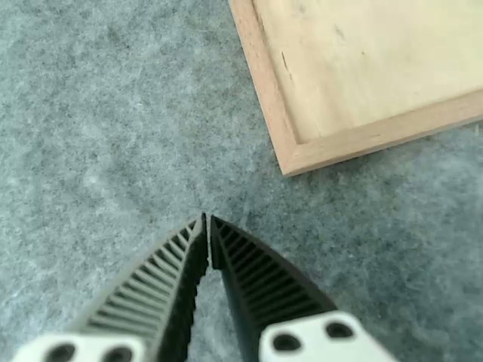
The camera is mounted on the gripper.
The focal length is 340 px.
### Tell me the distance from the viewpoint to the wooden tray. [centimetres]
Around 14.1 centimeters.

